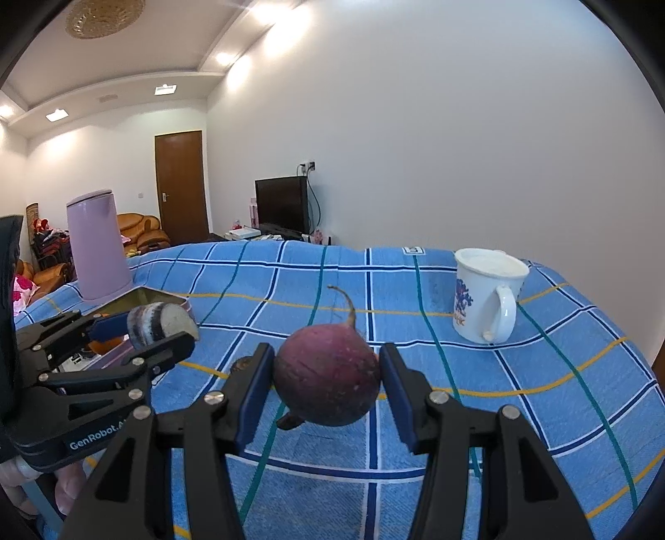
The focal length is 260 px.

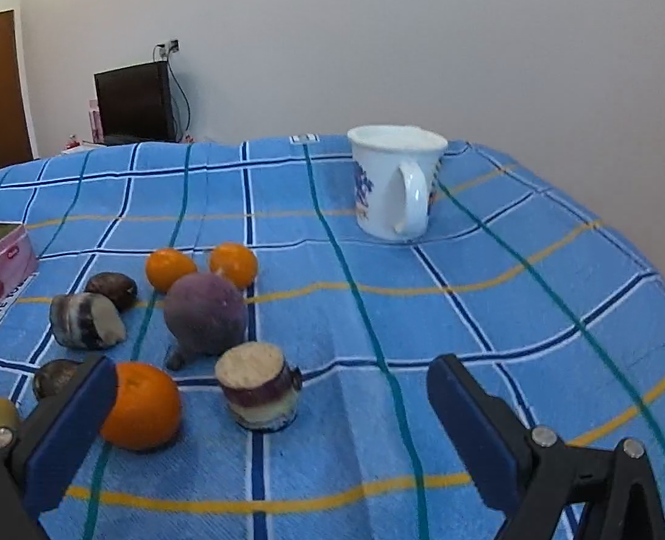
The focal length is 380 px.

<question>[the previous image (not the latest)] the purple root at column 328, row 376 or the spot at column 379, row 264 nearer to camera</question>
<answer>the purple root at column 328, row 376</answer>
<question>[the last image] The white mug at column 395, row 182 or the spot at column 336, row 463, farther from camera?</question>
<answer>the white mug at column 395, row 182</answer>
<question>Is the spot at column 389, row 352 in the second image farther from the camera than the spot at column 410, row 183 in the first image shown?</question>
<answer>no</answer>
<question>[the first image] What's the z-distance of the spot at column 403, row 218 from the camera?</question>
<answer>54.6 inches</answer>
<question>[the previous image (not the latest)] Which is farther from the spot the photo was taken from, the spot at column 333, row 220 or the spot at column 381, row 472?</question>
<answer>the spot at column 333, row 220</answer>
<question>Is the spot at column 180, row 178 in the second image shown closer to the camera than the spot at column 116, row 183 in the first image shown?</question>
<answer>yes</answer>
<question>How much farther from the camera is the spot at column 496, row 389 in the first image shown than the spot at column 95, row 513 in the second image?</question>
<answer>2.8 inches</answer>
